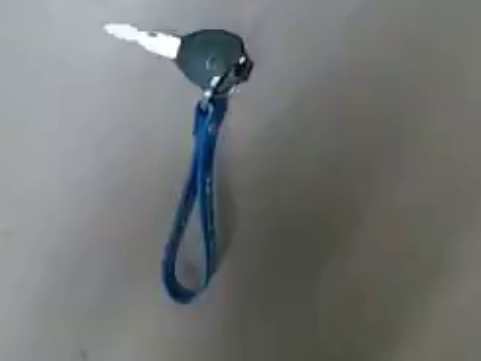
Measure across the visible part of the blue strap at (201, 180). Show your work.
Physical size ≈ 10.0 cm
Endpoints: (184, 304), (213, 98)
Apparent size = sqrt((213 - 184)^2 + (304 - 98)^2) = 208 px
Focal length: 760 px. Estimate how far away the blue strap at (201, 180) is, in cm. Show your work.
Depth = focal length * physical size / apparent size = 760 * 10.0 / 208 = 36.5 cm
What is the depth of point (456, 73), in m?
0.346
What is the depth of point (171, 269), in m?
0.361
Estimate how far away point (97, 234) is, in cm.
35.7
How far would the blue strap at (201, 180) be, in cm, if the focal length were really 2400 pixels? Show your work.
Depth = focal length * physical size / apparent size = 2400 * 10.0 / 208 = 115.4 cm
